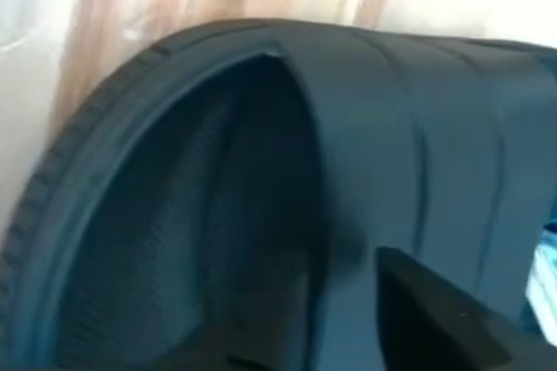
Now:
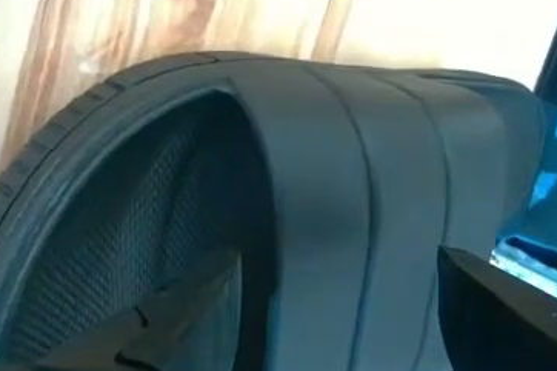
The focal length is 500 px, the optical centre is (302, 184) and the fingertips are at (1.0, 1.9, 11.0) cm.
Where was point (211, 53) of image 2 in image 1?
[255, 19]
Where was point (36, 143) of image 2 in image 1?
[88, 107]
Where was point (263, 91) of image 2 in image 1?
[313, 54]
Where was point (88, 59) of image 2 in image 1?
[133, 26]
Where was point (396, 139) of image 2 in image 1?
[446, 102]
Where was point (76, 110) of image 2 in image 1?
[124, 75]
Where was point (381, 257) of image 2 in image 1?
[427, 243]
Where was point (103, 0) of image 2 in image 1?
out of view
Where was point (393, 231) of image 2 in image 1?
[439, 216]
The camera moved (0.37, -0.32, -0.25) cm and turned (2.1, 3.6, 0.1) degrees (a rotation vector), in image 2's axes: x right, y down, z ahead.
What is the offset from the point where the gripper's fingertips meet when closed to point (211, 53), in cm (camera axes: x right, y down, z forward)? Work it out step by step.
In image 1: (255, 19)
Lens distortion: small
Corrected for the turn = (255, 19) rotated by (-2.1, -3.6, -0.1) degrees = (224, 38)
Shift in y = 38 - 53 = -15 px
Pixels from centre = 38 - 184 = -146 px
Depth = (focal length * move down - pixels from centre * move ahead) / shift = (500 * (-0.32) - (-146) * (-0.25)) / (-15) = (-160 - 36.5) / (-15) = -196.5 / (-15) = 13.1 cm
Right of the camera = (x - centre x) * depth / focal length = (211 - 302) * 13.1 / 500 = -2.4 cm
Down from the camera = (y - centre y) * depth / focal length = (53 - 184) * 13.1 / 500 = -3.4 cm
From the fingertips = (right, down, depth) - fingertips = (-2.4, -3.4, 13.1) - (1.0, 1.9, 11.0) = (-3.4, -5.3, 2.1) cm
Between the fingers? no
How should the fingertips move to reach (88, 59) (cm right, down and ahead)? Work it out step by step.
In image 1: (133, 26)
Lens distortion: small
Corrected for the turn = (133, 26) rotated by (-2.1, -3.6, -0.1) degrees = (99, 43)
Shift in y = 43 - 59 = -16 px
Pixels from centre = 43 - 184 = -141 px
Depth = (focal length * move down - pixels from centre * move ahead) / shift = (500 * (-0.32) - (-141) * (-0.25)) / (-16) = (-160 - 35.25) / (-16) = -195.25 / (-16) = 12.2 cm
Right of the camera = (x - centre x) * depth / focal length = (88 - 302) * 12.2 / 500 = -5.2 cm
Down from the camera = (y - centre y) * depth / focal length = (59 - 184) * 12.2 / 500 = -3.0 cm
From the fingertips = (right, down, depth) - fingertips = (-5.2, -3.0, 12.2) - (1.0, 1.9, 11.0) = (-6.2, -4.9, 1.2) cm
Between the fingers? no
